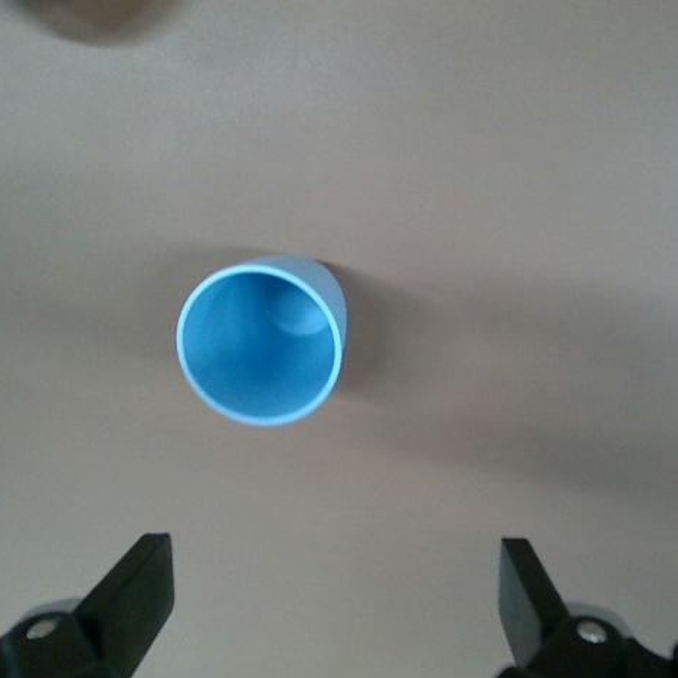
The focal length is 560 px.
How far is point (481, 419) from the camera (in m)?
0.38
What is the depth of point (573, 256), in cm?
34.2
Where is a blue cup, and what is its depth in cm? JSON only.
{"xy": [261, 331], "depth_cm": 34.8}
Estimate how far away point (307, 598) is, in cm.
43.4
